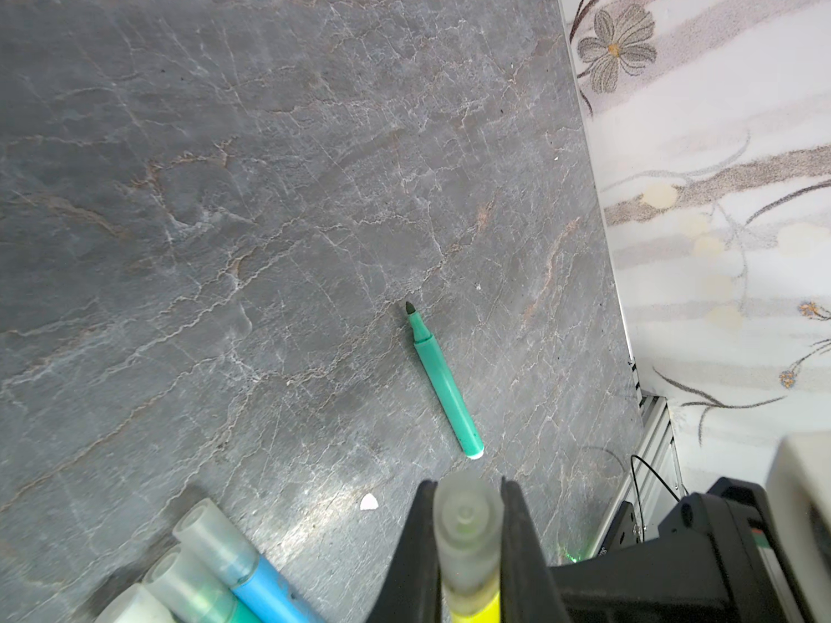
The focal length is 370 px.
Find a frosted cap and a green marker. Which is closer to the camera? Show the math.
Frosted cap: at (205, 531), depth ≈ 15.6 cm
Green marker: at (427, 347), depth ≈ 24.9 cm
Compare the depths: 15.6 < 24.9
Closer to the camera: frosted cap
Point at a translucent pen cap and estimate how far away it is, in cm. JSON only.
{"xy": [467, 504], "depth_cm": 7.9}
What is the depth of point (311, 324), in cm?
20.6
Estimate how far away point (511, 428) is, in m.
0.327
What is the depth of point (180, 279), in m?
0.165
